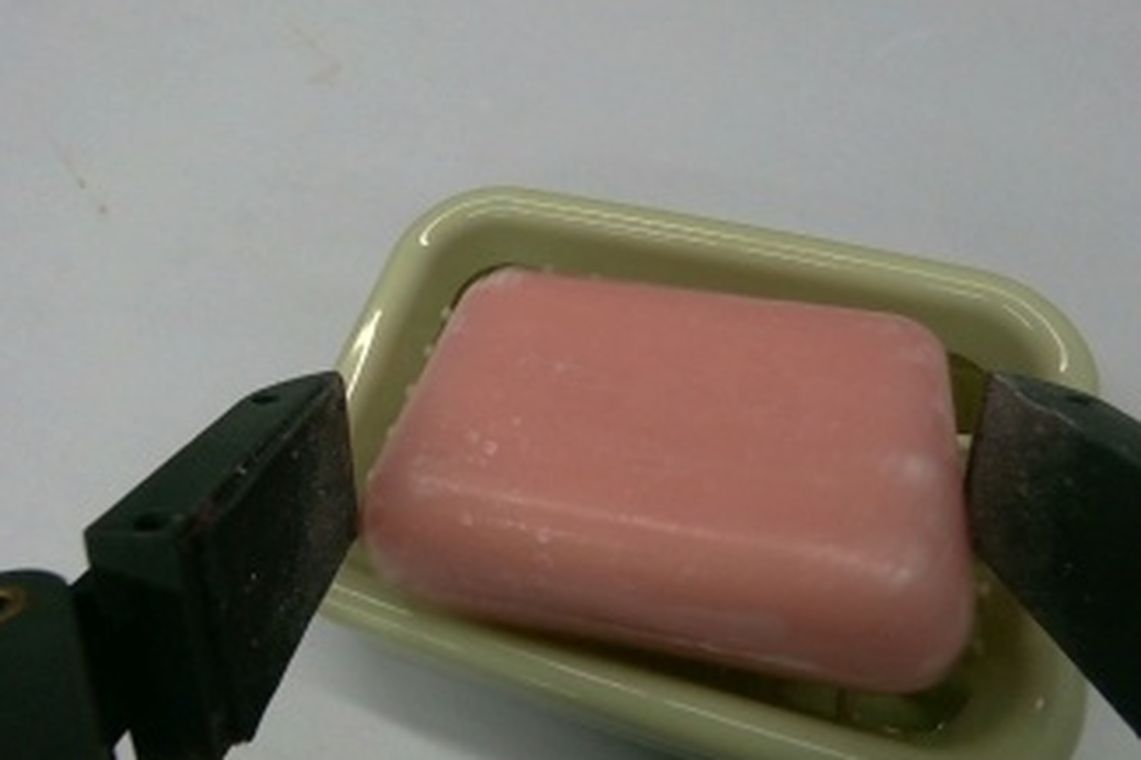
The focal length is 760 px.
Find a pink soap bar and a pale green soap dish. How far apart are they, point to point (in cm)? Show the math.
Pink soap bar: pixel (663, 481), depth ~ 10.4 cm
Pale green soap dish: pixel (964, 744), depth ~ 9.8 cm
Difference in the image plane ~ 5.1 cm
Depth difference = 10.4 - 9.8 = 0.6 cm
Straight-line distance = sqrt(difference in the image plane**2 + depth difference**2) = sqrt(5.1**2 + 0.6**2) = 5.1 cm
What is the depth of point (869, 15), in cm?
20.4
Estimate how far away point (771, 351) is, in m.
0.111
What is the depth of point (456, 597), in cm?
10.9
